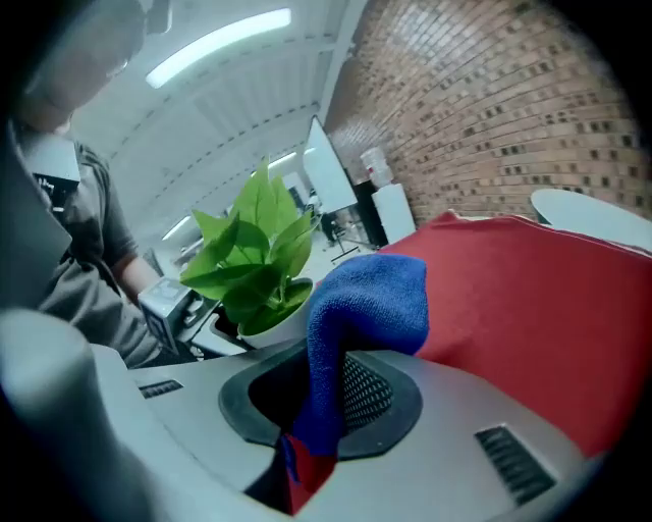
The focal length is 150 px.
camera to the cloth at (362, 306) distance pls
1) 0.06 m 2) 0.09 m 3) 0.04 m 4) 0.13 m
-> 2) 0.09 m
depth from camera for point (442, 224)
1) 0.60 m 2) 0.34 m
-> 2) 0.34 m
Judge whether point (399, 335) lies more than 0.047 m away from the camera.
1) No 2) Yes
-> 2) Yes
Where along the depth axis is point (362, 217), counting from the camera?
1) 4.22 m 2) 7.09 m 3) 2.51 m
-> 3) 2.51 m
Work out how far point (208, 158) is from the camera's viewpoint.
1) 2.71 m 2) 1.89 m
-> 1) 2.71 m
